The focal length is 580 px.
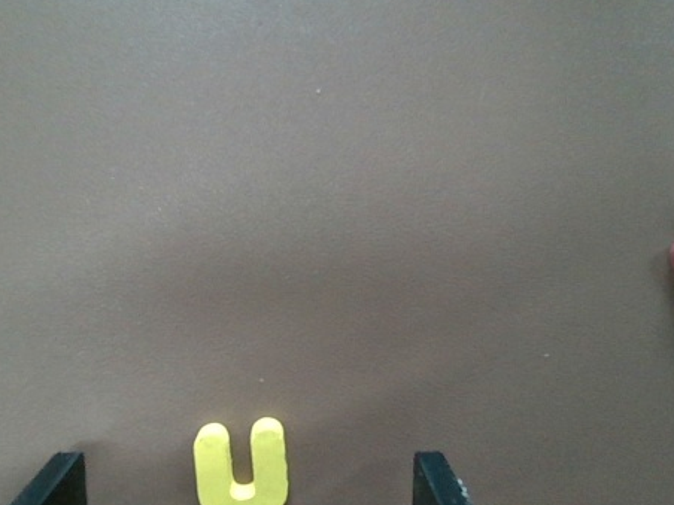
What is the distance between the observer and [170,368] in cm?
14.9

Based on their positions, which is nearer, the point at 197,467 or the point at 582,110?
the point at 197,467

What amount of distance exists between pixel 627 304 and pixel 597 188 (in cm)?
3.3

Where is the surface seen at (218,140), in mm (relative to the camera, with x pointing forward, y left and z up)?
(151, 32, 30)

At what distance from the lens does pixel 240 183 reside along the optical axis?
151 millimetres

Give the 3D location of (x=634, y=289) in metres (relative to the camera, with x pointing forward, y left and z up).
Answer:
(0.165, -0.081, -0.010)

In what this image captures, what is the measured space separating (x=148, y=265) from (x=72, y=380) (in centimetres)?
3.6

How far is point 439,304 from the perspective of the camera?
158mm

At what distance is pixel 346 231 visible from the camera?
15.5cm

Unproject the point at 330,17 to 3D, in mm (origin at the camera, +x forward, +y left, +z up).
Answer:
(155, 2, 63)

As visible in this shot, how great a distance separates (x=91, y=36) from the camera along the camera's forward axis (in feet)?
0.48

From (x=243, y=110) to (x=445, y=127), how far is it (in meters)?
0.05

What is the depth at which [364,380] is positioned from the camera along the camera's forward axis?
155mm

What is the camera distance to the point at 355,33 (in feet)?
0.51

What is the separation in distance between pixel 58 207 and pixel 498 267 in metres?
0.12

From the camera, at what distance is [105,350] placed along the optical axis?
0.15 meters

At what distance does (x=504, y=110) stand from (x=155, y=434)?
0.13 m

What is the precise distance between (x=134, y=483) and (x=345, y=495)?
0.182 feet

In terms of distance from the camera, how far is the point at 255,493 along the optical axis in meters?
0.14
